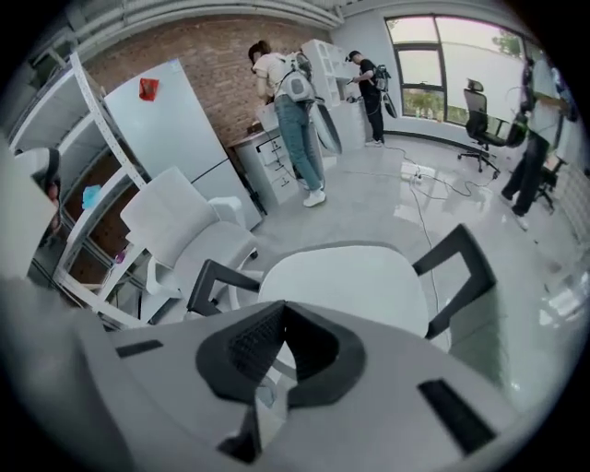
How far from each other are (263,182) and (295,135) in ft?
1.978

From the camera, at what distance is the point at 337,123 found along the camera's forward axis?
1.796 metres

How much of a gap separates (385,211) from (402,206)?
0.541ft

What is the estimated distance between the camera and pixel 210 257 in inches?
25.99

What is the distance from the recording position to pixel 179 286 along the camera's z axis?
23.69 inches

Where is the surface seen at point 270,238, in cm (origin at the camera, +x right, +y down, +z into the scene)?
(-14.7, 2.6, 117.9)

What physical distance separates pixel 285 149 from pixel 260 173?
1.091ft

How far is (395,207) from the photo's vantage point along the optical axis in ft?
3.068

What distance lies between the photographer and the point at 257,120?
4.535ft

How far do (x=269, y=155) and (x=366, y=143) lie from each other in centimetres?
189.8

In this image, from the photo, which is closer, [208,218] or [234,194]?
[208,218]

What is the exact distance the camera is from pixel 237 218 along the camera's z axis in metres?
0.713

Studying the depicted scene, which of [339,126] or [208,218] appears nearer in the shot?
[208,218]

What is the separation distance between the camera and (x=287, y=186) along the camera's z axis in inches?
56.63

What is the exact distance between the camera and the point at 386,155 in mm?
1533

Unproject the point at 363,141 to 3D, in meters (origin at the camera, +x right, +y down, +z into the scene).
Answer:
(1.297, -1.602, 1.931)

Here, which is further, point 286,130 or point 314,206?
point 314,206

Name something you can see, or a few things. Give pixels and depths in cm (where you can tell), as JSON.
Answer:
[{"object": "cushion", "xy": [350, 286]}, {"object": "white office chair", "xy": [194, 234], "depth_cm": 81.6}, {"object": "counter", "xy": [268, 148], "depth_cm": 107.6}, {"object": "person", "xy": [289, 114], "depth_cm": 83.8}, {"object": "brick wall", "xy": [203, 55]}]
